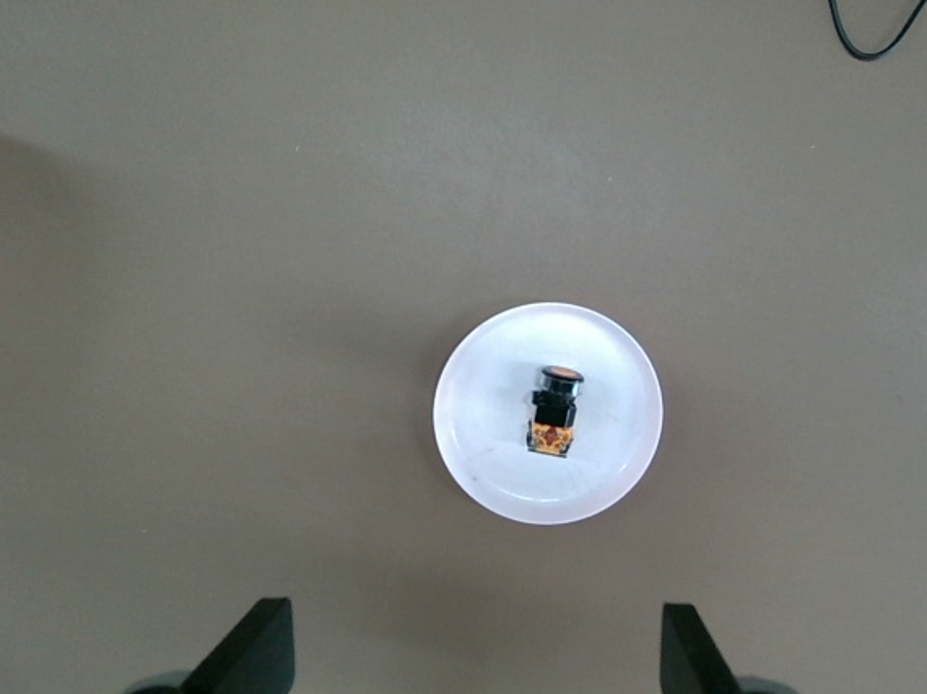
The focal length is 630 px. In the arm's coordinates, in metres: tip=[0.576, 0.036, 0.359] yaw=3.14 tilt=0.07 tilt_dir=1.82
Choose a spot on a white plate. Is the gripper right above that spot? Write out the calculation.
White plate: at (490, 377)
Going straight down, the gripper lands at: (498, 381)
Error right in the image ~ -0.006 m
Error up in the image ~ 0.003 m
Image right, in the arm's axes = (cos(yaw), sin(yaw)) = (cos(3.14), sin(3.14)) = (-1.000, 0.002)
Image up, in the arm's axes = (-sin(yaw), cos(yaw)) = (-0.002, -1.000)
Move = error right * image right + error up * image up = -0.006 * (-1.000, 0.002) + 0.003 * (-0.002, -1.000) = (0.006, -0.003) m
New position = tip + move = (0.576, 0.036) + (0.006, -0.003) = (0.582, 0.033) m
Length of the move = sqrt(0.006**2 + (-0.003)**2) = 0.007 m
Lined up (within 0.02 m)? 0.007 < 0.02, so yes
